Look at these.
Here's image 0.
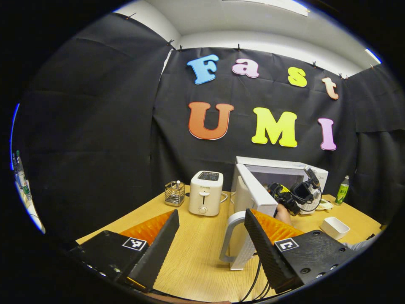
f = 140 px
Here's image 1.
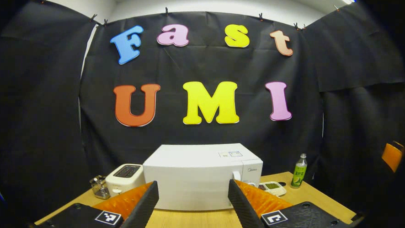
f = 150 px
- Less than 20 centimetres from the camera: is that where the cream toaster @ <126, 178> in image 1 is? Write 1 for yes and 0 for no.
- 0
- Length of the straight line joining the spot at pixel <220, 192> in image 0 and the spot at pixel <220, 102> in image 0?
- about 68.6 centimetres
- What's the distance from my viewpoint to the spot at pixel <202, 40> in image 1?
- about 85.9 centimetres
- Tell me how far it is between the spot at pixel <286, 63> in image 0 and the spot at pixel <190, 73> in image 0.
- about 83.3 centimetres
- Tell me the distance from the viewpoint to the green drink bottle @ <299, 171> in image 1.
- about 50.4 centimetres
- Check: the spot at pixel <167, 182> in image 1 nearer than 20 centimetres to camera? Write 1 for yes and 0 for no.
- 0
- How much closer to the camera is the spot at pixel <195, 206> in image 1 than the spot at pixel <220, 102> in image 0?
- 46.1 centimetres
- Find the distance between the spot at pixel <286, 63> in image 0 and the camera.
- about 74.2 centimetres
